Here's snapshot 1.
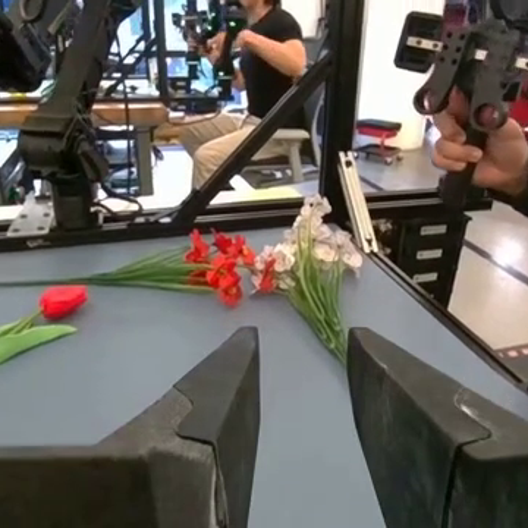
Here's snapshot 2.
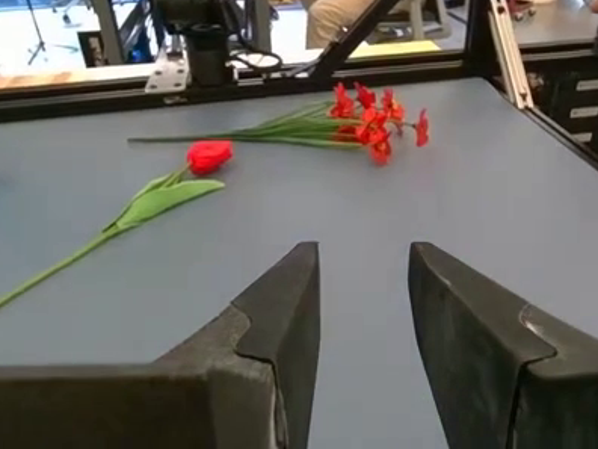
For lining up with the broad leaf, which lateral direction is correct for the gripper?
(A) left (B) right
(A) left
